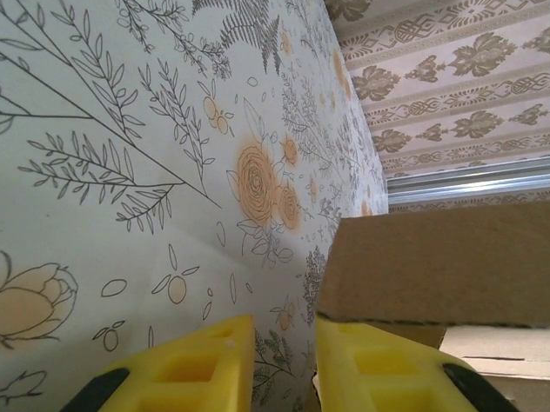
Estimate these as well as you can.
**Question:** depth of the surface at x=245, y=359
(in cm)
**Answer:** 6.7 cm.

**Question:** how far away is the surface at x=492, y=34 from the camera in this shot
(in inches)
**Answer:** 15.5 in.

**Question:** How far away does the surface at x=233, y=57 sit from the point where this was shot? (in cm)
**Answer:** 17.1 cm.

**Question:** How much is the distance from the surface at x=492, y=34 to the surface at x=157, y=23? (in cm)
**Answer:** 42.7 cm.

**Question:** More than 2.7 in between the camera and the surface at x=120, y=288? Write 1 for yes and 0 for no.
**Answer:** 1

